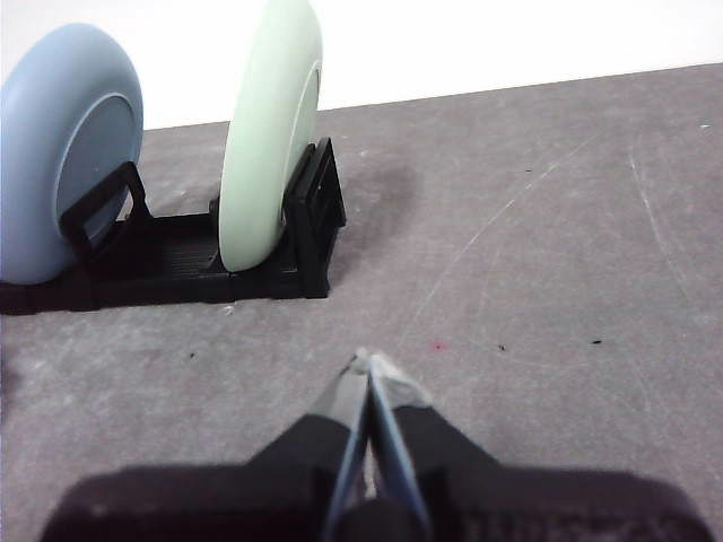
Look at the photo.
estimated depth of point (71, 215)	36.4cm.
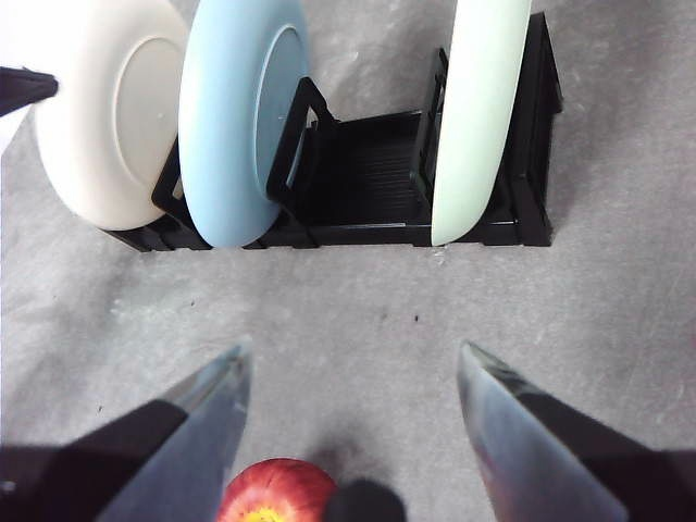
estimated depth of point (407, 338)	33.0cm.
